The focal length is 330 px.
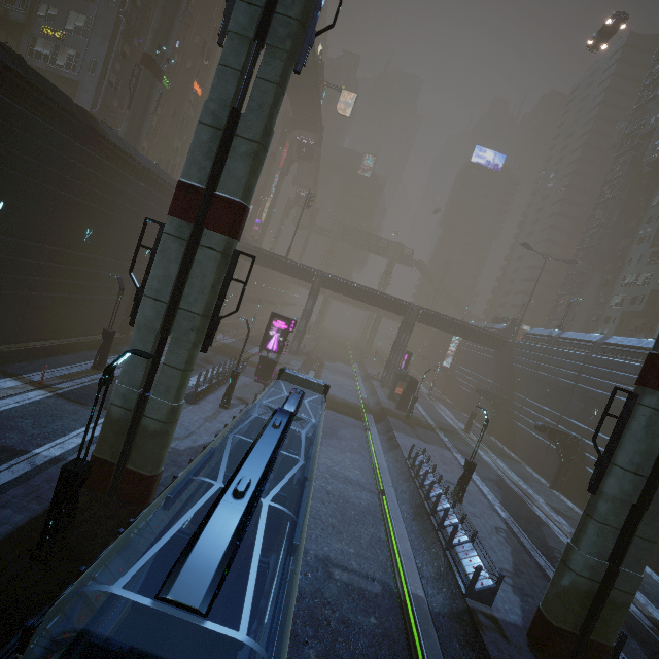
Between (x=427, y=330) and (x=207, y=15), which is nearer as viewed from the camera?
(x=207, y=15)

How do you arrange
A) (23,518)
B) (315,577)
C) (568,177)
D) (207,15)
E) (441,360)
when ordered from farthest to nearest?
1. (568,177)
2. (441,360)
3. (207,15)
4. (315,577)
5. (23,518)

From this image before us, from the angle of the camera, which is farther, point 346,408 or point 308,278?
point 308,278

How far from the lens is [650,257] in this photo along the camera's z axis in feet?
145

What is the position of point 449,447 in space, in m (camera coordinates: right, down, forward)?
(10.60, 10.42, 29.11)

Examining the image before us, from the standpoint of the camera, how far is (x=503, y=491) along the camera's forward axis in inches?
916

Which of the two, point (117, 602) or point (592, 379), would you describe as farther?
point (592, 379)

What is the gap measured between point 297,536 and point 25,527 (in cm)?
832

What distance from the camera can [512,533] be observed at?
1772 centimetres

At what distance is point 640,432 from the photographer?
988cm

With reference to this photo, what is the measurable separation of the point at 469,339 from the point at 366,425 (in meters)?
22.5

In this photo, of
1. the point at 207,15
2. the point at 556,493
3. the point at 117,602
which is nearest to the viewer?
the point at 117,602

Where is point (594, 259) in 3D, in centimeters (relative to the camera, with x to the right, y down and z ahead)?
(4129, -1082, 5131)

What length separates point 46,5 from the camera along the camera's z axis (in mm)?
28688

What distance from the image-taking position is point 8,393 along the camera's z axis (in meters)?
14.1

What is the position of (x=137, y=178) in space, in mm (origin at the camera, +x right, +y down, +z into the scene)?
(-14161, -11123, 24297)

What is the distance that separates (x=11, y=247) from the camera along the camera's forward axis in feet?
55.2

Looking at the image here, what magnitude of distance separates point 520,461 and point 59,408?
37207mm

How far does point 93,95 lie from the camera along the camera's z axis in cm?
2891

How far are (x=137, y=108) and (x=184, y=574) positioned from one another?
34.3 m

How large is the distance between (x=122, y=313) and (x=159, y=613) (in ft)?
92.2

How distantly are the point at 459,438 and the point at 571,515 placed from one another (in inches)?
433

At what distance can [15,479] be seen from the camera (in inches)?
396
